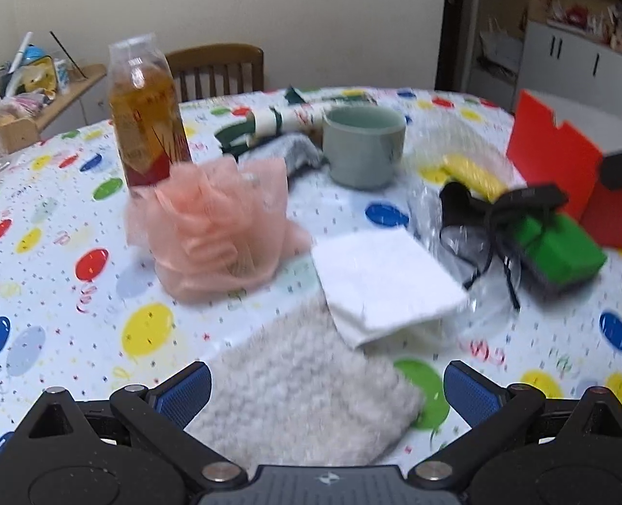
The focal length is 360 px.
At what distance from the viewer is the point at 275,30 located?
3.687 ft

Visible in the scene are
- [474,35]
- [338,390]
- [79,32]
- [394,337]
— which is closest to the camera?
[338,390]

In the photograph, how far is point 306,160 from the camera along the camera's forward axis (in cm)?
40.1

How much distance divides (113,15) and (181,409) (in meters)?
1.38

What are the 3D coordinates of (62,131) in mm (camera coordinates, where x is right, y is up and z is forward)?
(-635, 319, 731)

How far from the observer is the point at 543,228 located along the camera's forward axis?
24.5 cm

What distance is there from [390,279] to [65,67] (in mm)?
1163

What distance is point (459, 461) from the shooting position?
58 millimetres

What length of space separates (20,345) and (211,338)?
0.615ft

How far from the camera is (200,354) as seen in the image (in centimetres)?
23.3

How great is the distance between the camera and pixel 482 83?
2.63 metres

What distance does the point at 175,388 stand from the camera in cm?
10.5

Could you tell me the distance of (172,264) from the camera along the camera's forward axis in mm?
251

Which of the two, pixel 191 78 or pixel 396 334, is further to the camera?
pixel 191 78

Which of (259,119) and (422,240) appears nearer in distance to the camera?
(422,240)

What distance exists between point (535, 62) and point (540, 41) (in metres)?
0.17

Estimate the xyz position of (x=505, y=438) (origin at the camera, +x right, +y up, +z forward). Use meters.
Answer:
(0.042, -0.040, 0.063)

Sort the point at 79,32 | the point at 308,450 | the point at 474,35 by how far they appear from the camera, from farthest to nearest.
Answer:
the point at 474,35
the point at 79,32
the point at 308,450

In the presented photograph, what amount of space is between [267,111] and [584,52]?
2316 mm

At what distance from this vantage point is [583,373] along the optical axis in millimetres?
207

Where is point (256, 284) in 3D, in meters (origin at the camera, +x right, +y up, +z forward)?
(-0.043, -0.025, 0.284)

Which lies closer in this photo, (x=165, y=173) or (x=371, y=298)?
(x=371, y=298)

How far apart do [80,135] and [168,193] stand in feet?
1.78
